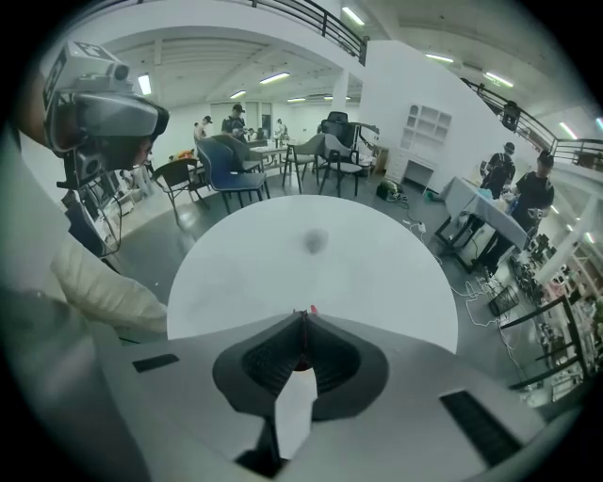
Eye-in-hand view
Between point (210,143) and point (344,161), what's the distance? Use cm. distance from point (210,143) to point (344,161) is roughly 175.4 cm
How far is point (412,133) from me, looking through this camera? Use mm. Along the camera's viewing axis, point (412,133) is 2460 mm out.
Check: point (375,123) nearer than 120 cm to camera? no
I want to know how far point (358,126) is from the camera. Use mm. In camera coordinates, point (358,126) has a depth of 2333 mm.
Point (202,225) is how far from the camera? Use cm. In this image, the depth of point (202,225) is roughly 142.1 cm.
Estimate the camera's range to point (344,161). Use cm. Point (344,161) sits 193.4 cm from the camera.
